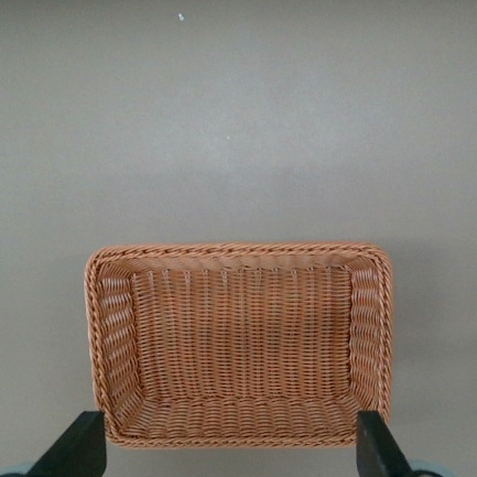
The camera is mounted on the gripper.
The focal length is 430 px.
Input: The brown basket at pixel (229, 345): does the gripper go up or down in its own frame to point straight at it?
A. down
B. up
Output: A
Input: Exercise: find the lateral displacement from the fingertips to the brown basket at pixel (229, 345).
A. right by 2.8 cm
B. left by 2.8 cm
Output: B
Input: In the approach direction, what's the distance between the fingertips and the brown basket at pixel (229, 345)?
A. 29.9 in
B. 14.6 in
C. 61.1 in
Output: B
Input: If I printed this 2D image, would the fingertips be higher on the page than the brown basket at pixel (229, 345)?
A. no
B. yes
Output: A
